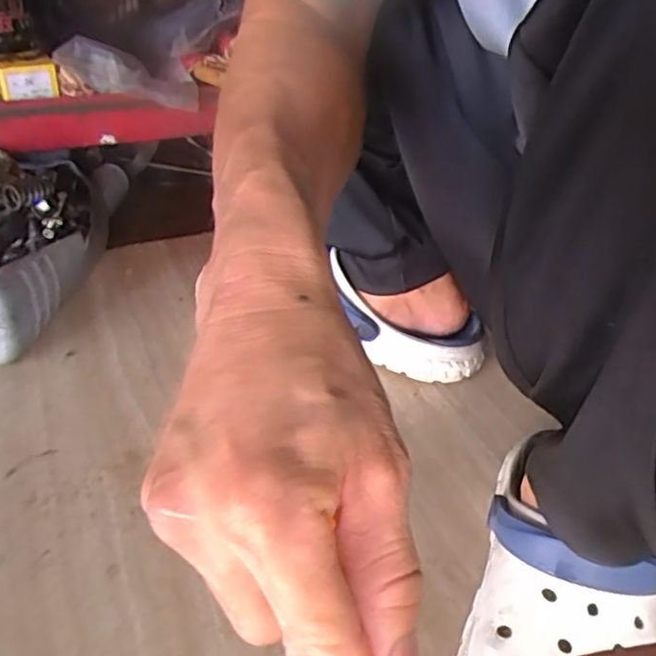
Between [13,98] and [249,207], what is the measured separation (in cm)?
60.3

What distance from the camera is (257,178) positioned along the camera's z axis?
0.248 metres

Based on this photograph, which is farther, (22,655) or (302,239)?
(22,655)

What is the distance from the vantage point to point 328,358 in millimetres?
195

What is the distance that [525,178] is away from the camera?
0.174 m

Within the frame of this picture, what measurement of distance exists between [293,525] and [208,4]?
0.772 meters

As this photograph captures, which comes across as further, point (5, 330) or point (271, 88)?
point (5, 330)

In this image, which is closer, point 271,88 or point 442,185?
point 271,88

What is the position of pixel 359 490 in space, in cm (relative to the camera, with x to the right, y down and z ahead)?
(0.9, 4.8, 18.7)

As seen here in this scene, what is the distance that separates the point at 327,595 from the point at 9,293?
449mm

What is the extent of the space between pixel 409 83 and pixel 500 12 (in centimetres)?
17.5

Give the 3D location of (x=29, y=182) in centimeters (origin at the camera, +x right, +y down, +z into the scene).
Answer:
(-32.0, -15.6, 67.3)

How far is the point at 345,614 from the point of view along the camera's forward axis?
0.557ft

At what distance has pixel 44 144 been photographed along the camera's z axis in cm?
69.2

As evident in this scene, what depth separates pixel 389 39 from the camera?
0.401 meters

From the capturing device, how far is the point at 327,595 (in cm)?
16.7

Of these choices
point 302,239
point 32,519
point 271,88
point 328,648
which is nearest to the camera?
point 328,648

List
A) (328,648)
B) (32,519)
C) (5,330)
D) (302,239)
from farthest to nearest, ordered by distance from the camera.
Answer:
(5,330) → (32,519) → (302,239) → (328,648)

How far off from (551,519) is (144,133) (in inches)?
25.28

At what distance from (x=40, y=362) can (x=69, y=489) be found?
14.5 centimetres

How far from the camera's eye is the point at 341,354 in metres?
0.200

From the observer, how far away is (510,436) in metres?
0.558

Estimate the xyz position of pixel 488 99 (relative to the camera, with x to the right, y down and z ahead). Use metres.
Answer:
(0.096, -0.137, 0.377)
